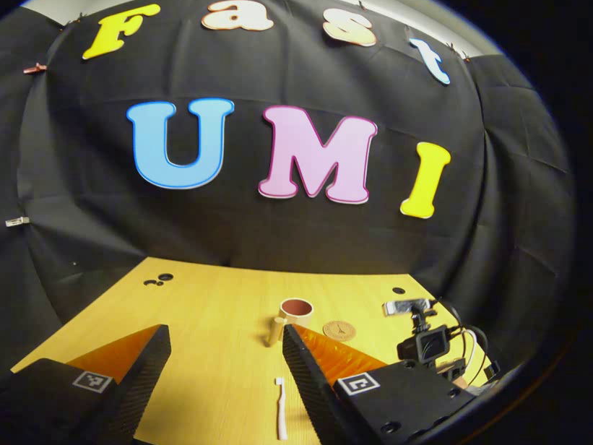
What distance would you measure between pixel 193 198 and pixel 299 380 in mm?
681

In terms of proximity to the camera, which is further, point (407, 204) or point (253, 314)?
point (407, 204)

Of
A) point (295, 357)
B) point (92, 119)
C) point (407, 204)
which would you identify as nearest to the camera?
point (295, 357)

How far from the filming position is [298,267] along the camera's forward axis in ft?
2.724

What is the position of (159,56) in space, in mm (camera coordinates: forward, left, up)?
(449, 365, 607)

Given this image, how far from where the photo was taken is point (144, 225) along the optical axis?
67.1 cm

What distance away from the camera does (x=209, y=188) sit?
664 millimetres

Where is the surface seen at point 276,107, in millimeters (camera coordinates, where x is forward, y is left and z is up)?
(596, 37, 377)

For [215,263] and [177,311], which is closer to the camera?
[177,311]

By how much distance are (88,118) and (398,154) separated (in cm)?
104.5

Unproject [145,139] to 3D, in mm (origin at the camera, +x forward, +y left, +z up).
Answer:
(542, 432, 296)

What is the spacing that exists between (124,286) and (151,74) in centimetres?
75.7

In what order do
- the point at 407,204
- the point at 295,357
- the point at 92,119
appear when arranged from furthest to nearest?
the point at 407,204
the point at 92,119
the point at 295,357

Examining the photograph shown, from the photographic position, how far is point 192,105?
54.2 cm

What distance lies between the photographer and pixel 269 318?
55.0cm

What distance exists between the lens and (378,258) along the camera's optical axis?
863 millimetres

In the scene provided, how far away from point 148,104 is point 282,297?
0.783 metres

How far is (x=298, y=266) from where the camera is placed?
82.9cm

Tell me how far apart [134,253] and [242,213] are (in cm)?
44.9

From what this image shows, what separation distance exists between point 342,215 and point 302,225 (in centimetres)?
14.2

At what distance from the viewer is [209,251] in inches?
29.95

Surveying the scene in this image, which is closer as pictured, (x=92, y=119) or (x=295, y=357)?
(x=295, y=357)

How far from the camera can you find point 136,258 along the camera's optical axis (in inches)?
27.59
